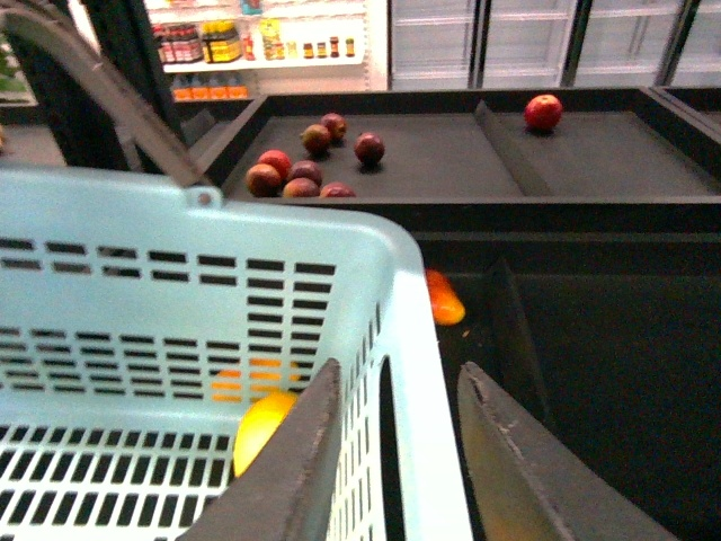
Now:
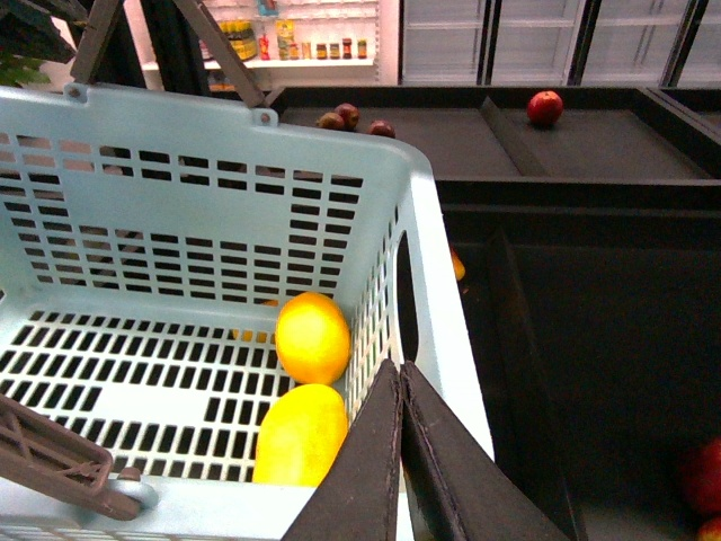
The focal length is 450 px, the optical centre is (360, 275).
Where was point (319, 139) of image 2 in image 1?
[276, 221]
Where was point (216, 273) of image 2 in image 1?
[163, 370]
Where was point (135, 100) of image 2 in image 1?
[36, 185]
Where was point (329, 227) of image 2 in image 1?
[297, 319]
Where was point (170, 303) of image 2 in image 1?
[110, 404]
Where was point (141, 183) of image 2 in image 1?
[54, 277]
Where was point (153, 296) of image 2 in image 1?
[88, 398]
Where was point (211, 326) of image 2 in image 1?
[161, 430]
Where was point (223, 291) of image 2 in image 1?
[174, 389]
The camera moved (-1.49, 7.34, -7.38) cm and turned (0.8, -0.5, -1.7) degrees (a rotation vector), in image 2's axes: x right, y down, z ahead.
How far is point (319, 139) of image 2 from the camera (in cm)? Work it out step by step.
Match in image 1: (276, 221)
Lens distortion: small
Corrected for the turn = (276, 221) rotated by (-0.8, 0.5, 1.7) degrees = (282, 225)
Parallax in y = 225 − 139 = 86 px
Pixels from centre = 225 − 275 = -50 px
Depth = (focal length × move down − pixels from centre × move ahead) ÷ parallax = (450 × 7.34 − (-50) × (-7.38)) ÷ 86 = (3303 − 369) ÷ 86 = 2934 ÷ 86 = 34.1 cm
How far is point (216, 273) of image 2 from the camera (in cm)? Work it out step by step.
Match in image 1: (163, 370)
Lens distortion: small
Corrected for the turn = (163, 370) rotated by (-0.8, 0.5, 1.7) degrees = (164, 370)
Parallax in y = 370 − 273 = 97 px
Pixels from centre = 370 − 275 = 95 px
Depth = (focal length × move down − pixels from centre × move ahead) ÷ parallax = (450 × 7.34 − 95 × (-7.38)) ÷ 97 = (3303 − (-701.1)) ÷ 97 = 4004.1 ÷ 97 = 41.3 cm
